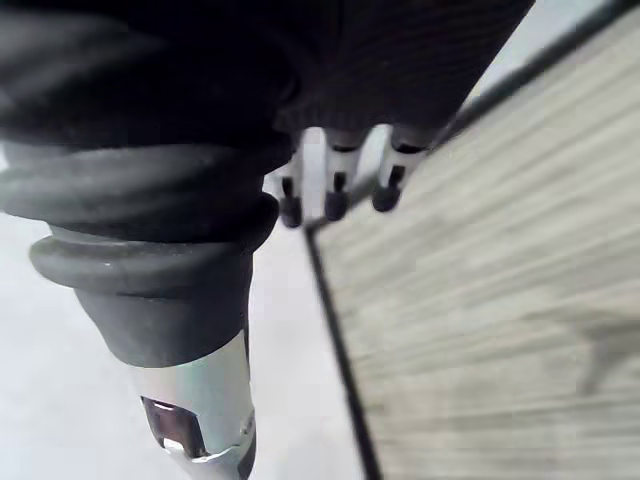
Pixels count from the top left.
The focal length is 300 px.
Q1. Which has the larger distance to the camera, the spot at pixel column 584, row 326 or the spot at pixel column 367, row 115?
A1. Probably the spot at pixel column 584, row 326.

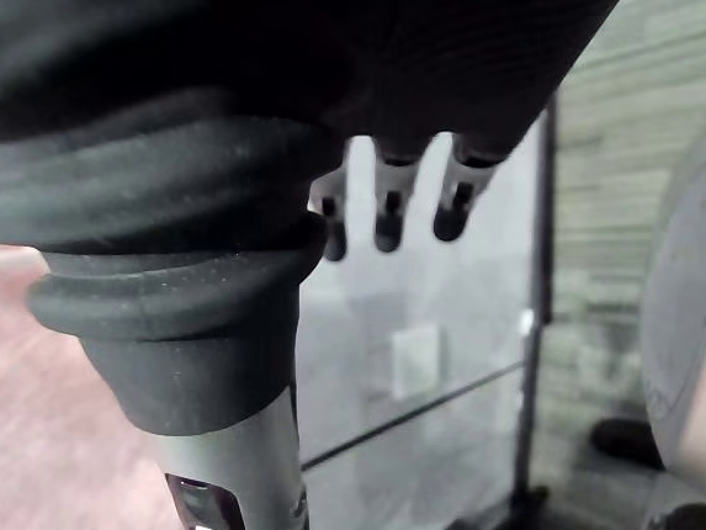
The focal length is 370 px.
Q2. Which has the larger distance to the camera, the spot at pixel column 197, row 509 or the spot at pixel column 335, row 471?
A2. Probably the spot at pixel column 335, row 471.

